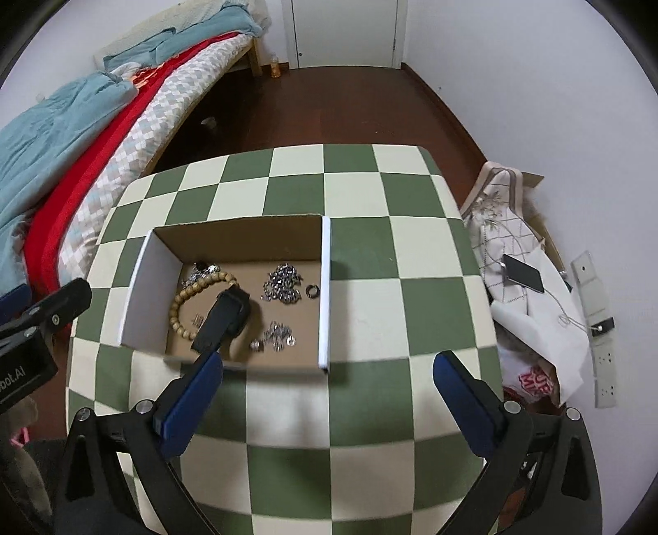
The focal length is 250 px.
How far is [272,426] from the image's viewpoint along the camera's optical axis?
19.7cm

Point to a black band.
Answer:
[224,319]

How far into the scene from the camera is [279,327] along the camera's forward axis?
23.6 centimetres

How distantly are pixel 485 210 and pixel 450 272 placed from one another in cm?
47.2

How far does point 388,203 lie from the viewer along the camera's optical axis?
298mm

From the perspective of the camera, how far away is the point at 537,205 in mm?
595

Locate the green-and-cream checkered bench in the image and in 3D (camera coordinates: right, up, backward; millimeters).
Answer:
(370,255), at (46, 26, -267)

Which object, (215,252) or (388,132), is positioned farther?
(388,132)

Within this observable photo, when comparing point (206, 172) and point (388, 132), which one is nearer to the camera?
point (206, 172)

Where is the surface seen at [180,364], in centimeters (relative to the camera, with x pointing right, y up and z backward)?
(-15.2, -8.8, -22.0)

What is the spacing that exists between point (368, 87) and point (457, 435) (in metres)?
1.848

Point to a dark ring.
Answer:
(313, 291)

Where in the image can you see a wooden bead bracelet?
[181,305]

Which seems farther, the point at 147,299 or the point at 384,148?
the point at 384,148

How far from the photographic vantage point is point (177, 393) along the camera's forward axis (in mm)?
72

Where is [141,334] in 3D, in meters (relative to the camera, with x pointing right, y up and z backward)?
(-0.174, -0.051, -0.187)

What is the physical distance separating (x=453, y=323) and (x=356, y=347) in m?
0.103

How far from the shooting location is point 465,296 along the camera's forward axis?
0.799ft

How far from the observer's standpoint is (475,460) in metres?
0.170

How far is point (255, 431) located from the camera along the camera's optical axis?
0.195m

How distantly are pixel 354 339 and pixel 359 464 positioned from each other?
12.0 centimetres

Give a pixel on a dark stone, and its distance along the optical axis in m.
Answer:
[202, 268], 0.262 m

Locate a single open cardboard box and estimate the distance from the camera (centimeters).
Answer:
(243,233), 22.3 centimeters
